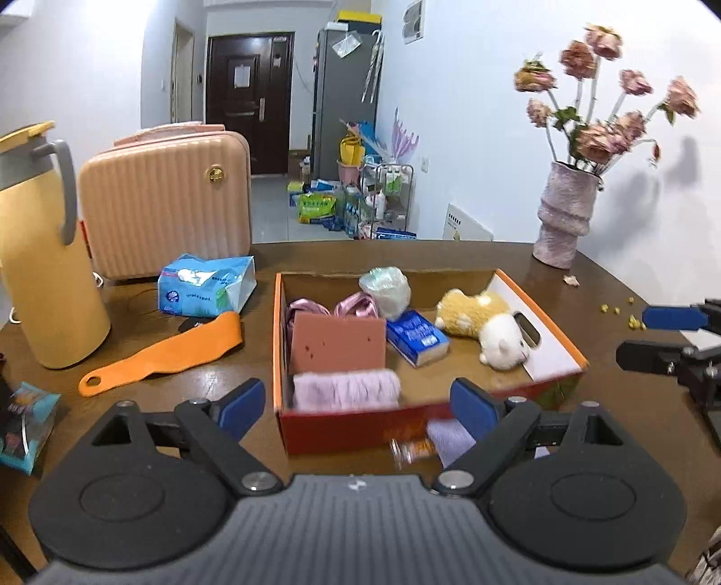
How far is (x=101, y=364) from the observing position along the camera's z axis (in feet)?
1.129

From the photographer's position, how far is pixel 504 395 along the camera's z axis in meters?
0.283

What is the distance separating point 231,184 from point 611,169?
92.3cm

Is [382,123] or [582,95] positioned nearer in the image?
[582,95]

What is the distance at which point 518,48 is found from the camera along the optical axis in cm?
92.2

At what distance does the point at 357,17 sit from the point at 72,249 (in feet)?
10.618

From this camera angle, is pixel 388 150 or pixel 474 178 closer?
pixel 474 178

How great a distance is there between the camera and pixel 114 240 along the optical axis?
0.452 metres

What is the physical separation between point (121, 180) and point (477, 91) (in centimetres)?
148.3

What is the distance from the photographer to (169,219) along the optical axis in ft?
1.534

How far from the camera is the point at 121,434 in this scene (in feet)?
0.250

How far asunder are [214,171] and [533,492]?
20.80 inches

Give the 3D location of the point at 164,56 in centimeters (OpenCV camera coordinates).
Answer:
(-176.3, -220.5, 205.8)

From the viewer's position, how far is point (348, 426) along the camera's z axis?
26.5 centimetres

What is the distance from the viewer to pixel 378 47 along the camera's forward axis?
237.4cm

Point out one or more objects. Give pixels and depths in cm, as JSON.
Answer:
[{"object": "plush", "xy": [482, 328], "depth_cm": 41.8}, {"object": "fluffy cloth", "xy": [345, 389], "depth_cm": 30.1}, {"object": "worktop", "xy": [184, 389], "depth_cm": 33.6}, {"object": "sponge", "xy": [338, 344], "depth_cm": 35.3}, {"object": "box", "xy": [559, 335], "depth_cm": 35.7}]

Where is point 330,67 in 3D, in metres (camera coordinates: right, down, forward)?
(-0.251, -2.044, 2.442)

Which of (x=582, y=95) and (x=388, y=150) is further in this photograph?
(x=388, y=150)
